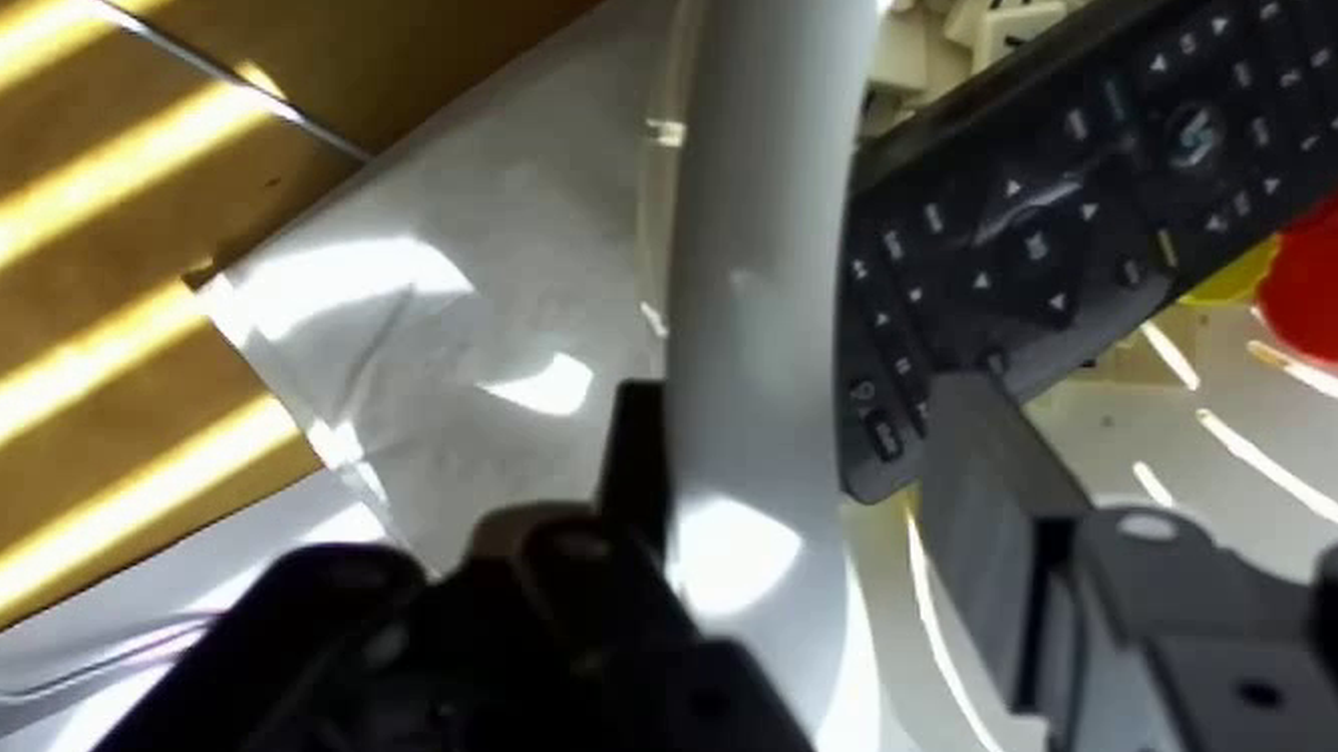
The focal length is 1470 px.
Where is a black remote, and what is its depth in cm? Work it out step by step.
Pixel: (1162, 125)
Endpoints: (1061, 22), (1223, 266)
Size in pixels = √((1223 − 1061)² + (266 − 22)²) = 293 px
True size ≈ 5.4 cm
Distance from the camera = focal length × true size ÷ size in pixels = 1470 × 5.4 ÷ 293 = 27.1 cm
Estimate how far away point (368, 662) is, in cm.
10.8
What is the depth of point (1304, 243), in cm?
30.1
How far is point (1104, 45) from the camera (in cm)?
24.9
